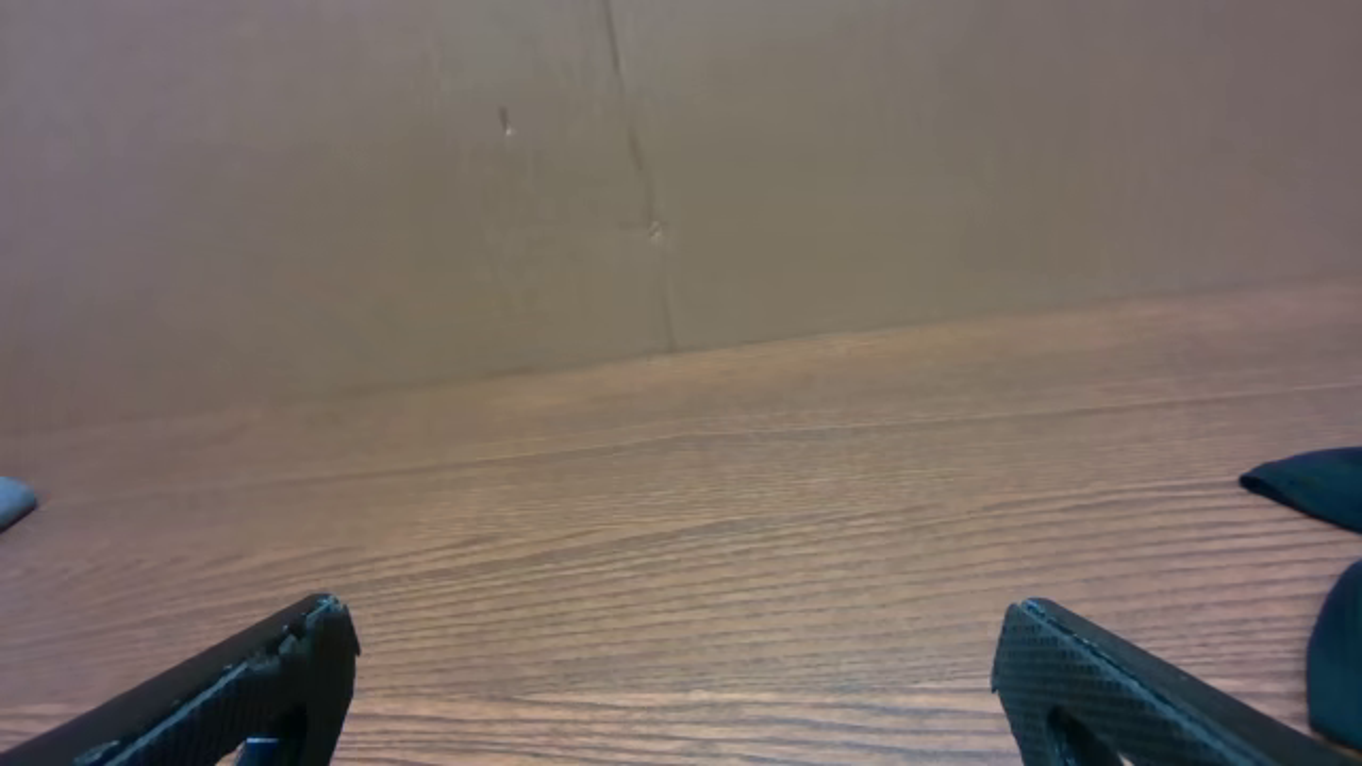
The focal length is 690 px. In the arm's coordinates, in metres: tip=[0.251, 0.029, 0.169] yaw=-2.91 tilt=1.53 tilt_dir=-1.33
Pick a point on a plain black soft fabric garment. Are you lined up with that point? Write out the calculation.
Plain black soft fabric garment: pixel (1311, 481)
Going straight down, the gripper lands: below the picture
Gap right in the picture ≈ 0.282 m
Gap up in the picture ≈ 0.211 m
Picture right, in the arm's axes = (cos(yaw), sin(yaw)) = (cos(-2.91), sin(-2.91)) = (-0.973, -0.230)
Picture up, in the arm's axes = (-sin(yaw), cos(yaw)) = (0.230, -0.973)
Move = gap right * picture right + gap up * picture up = 0.282 * (-0.973, -0.230) + 0.211 * (0.230, -0.973) = (-0.226, -0.270) m
Goal = tip + move = (0.251, 0.029) + (-0.226, -0.270) = (0.025, -0.241) m
Distance to move = sqrt((-0.226)^2 + (-0.270)^2) = 0.352 m
Lined up (within 0.02 m)? 0.352 >= 0.02, so no
